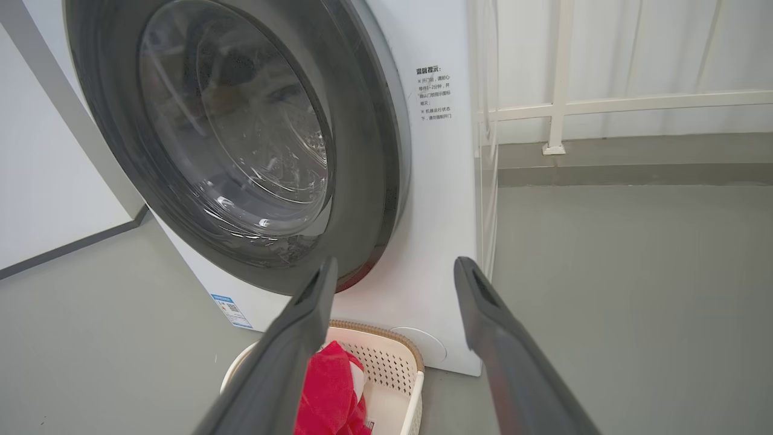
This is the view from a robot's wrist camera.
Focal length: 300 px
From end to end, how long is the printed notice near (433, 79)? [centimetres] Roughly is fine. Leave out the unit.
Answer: 5
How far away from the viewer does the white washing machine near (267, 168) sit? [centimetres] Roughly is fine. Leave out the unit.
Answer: 46
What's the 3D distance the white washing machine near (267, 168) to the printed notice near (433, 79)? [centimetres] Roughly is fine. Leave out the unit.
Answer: 30
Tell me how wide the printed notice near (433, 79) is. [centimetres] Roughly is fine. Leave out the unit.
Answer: 3
